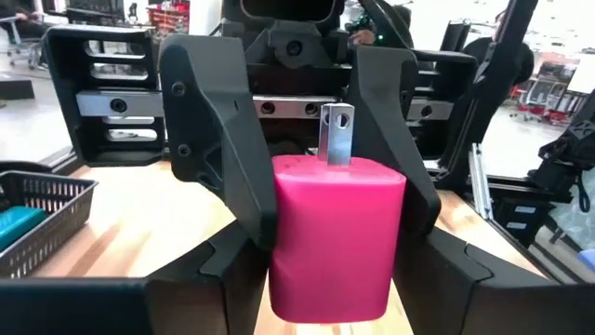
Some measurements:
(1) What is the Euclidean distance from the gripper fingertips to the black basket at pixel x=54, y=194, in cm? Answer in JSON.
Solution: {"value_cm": 44.5}
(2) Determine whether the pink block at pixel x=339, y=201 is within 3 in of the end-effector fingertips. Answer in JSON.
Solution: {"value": true}
